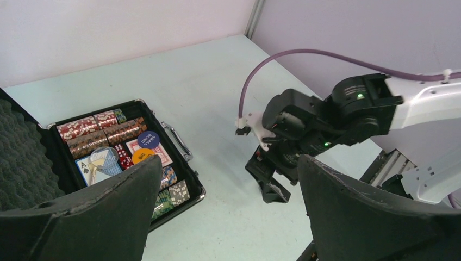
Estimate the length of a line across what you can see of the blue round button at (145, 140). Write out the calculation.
True size ~ 4.7 cm
Edge pixels: (137, 140), (159, 140)
Size in the image = 159 - 137 = 22 px
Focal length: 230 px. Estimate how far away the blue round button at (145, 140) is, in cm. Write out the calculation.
Distance from the camera = focal length * true size / size in the image = 230 * 4.7 / 22 = 49.1 cm
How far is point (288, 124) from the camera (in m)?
0.338
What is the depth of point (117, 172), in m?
0.461
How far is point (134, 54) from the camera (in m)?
0.723
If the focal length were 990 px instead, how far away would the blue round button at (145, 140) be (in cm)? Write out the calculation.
Distance from the camera = focal length * true size / size in the image = 990 * 4.7 / 22 = 211.5 cm
